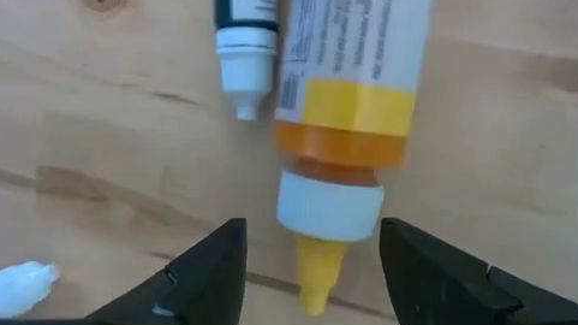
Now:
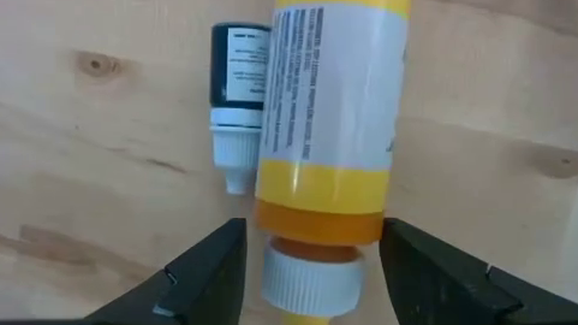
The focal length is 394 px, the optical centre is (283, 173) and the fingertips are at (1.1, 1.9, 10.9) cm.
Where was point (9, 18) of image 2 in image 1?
out of view
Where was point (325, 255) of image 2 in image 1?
[346, 176]
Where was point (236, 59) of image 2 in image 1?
out of view
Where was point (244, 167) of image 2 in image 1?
[255, 91]
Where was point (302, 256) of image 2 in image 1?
[321, 178]
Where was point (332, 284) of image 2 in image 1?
[350, 207]
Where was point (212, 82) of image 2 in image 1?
[215, 2]
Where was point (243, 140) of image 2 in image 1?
[252, 61]
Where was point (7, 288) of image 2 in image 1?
[28, 227]
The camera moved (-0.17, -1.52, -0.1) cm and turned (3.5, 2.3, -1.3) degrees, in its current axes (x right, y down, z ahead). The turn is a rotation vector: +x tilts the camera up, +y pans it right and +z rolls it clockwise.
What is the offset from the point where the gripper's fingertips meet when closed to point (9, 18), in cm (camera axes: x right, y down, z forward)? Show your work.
Match in image 1: out of view, so can't triangulate
Estimated depth ~ 13.7 cm
Right of the camera ~ -9.7 cm
Down from the camera ~ -5.4 cm
Offset = (right, down, depth) - fingertips = (-9.7, -5.4, 13.7) - (1.1, 1.9, 10.9) = (-10.8, -7.3, 2.8) cm
Is that point where the fingertips would close? no
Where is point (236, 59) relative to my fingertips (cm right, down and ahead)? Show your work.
Match in image 1: out of view, so can't triangulate
Estimated depth ~ 10.6 cm
Right of the camera = (x - centre x) * depth / focal length = (236 - 283) * 10.6 / 394 = -1.3 cm
Down from the camera = (y - centre y) * depth / focal length = (59 - 173) * 10.6 / 394 = -3.1 cm
Offset = (right, down, depth) - fingertips = (-1.3, -3.1, 10.6) - (1.1, 1.9, 10.9) = (-2.4, -5.0, -0.3) cm
Is that point where the fingertips would close? no
